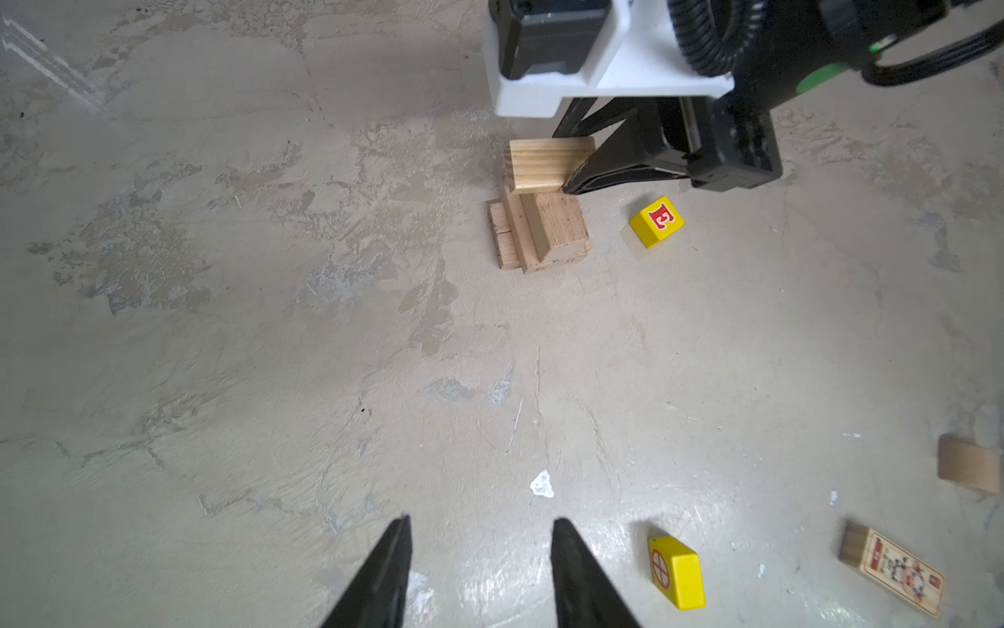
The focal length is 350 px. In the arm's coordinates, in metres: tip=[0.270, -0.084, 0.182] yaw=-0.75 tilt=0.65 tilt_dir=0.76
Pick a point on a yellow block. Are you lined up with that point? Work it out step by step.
Yellow block: pixel (677, 579)
Where the gripper would land if it went straight down: (468, 421)
Gap right in the picture ≈ 0.134 m
Gap up in the picture ≈ -0.088 m
Picture right, in the arm's axes = (cos(yaw), sin(yaw)) = (cos(-0.75), sin(-0.75)) = (0.732, -0.682)
Picture up, in the arm's axes = (-sin(yaw), cos(yaw)) = (0.682, 0.732)
Move = gap right × picture right + gap up × picture up = 0.134 × (0.732, -0.682) + (-0.088) × (0.682, 0.732) = (0.038, -0.156) m
Goal = tip + move = (0.270, -0.084) + (0.038, -0.156) = (0.308, -0.240) m
Length of the move = √(0.038² + (-0.156)²) = 0.161 m
Lined up (within 0.02 m)? 0.161 ≥ 0.02, so no
